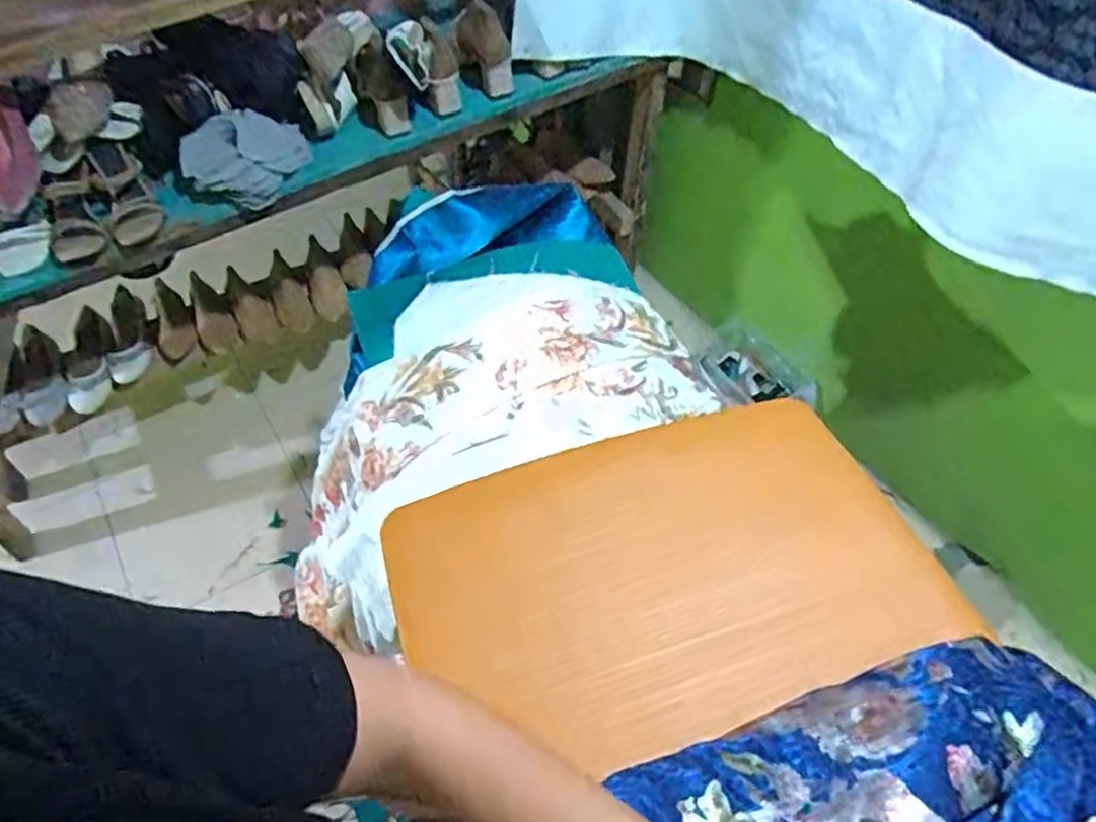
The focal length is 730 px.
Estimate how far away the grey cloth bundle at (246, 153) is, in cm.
119.7
